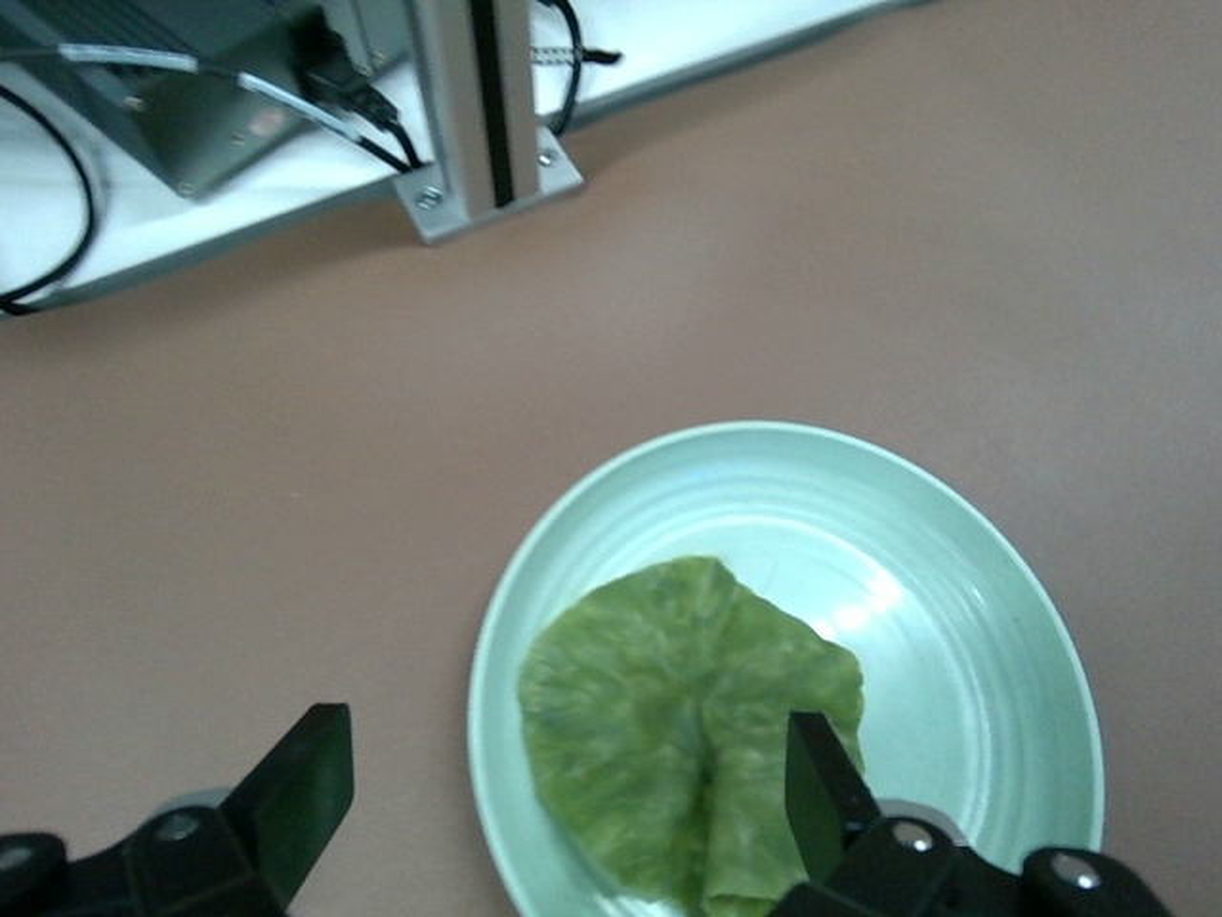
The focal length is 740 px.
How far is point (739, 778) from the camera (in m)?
0.23
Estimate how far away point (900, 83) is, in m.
0.40
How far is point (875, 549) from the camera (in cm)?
27.2
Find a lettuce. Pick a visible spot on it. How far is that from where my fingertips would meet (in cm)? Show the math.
Where the fingertips would meet: at (570, 746), depth ≈ 16.4 cm
Lettuce: at (688, 744), depth ≈ 23.7 cm
Forward = object depth - fingertip depth = 23.7 - 16.4 = 7.3 cm
Right of the fingertips ≈ 3.3 cm
Down from the fingertips ≈ 2.7 cm
Distance = sqrt(forward^2 + right^2 + down^2) = sqrt(7.3^2 + 3.3^2 + 2.7^2) = 8.5 cm
